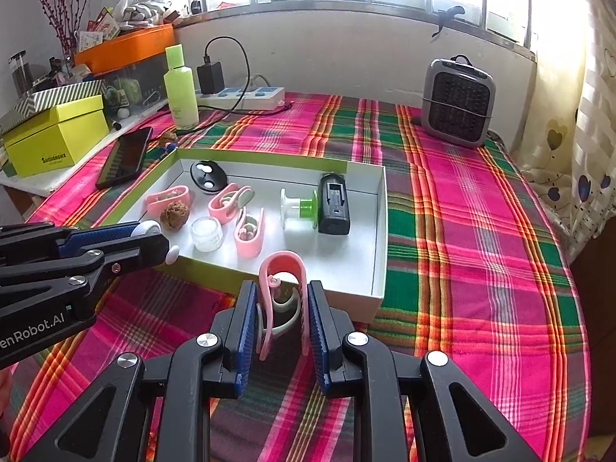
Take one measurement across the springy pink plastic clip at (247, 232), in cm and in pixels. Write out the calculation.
Real size ≈ 2.4 cm
Endpoints: (234, 231), (263, 234)
Apparent size = √((263 − 234)² + (234 − 231)²) = 29 px
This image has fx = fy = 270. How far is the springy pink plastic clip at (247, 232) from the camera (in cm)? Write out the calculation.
Distance = focal length × real size ÷ apparent size = 270 × 2.4 ÷ 29 = 22.3 cm
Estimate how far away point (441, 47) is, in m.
0.410
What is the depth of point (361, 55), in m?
0.497
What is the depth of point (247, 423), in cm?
12.4
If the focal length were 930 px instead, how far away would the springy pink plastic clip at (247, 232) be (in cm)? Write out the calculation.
Distance = focal length × real size ÷ apparent size = 930 × 2.4 ÷ 29 = 77.0 cm
